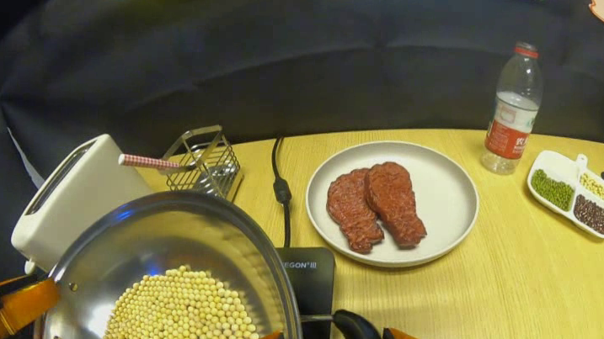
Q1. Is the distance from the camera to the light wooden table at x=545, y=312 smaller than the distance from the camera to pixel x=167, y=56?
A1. yes

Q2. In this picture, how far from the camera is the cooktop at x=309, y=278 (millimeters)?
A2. 187 mm

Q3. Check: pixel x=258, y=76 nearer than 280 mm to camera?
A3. no

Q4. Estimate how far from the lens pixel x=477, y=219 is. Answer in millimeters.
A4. 272 mm

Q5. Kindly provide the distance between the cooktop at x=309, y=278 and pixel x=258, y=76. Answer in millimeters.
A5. 362 mm

